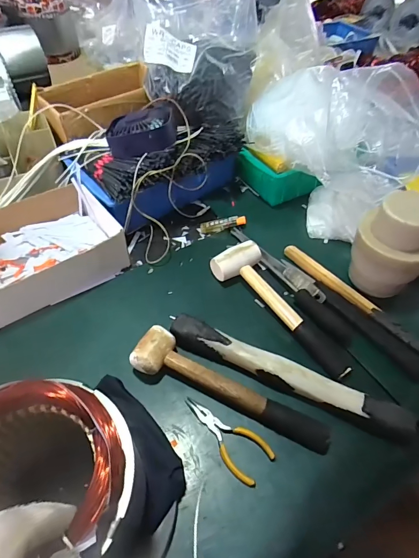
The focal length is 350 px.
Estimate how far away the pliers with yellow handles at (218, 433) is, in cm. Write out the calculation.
Edge pixels: (187, 398), (254, 487)
Actual size ≈ 13.4 cm
Size in the image = √((254 - 187)² + (487 - 398)²) = 111 px
Distance from the camera = focal length × actual size / size in the image = 350 × 13.4 / 111 = 42.3 cm
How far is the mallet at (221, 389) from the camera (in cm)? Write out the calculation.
Edge pixels: (137, 343), (330, 439)
Actual size ≈ 27.3 cm
Size in the image = √((330 - 137)² + (439 - 343)²) = 216 px
Distance from the camera = focal length × actual size / size in the image = 350 × 27.3 / 216 = 44.2 cm
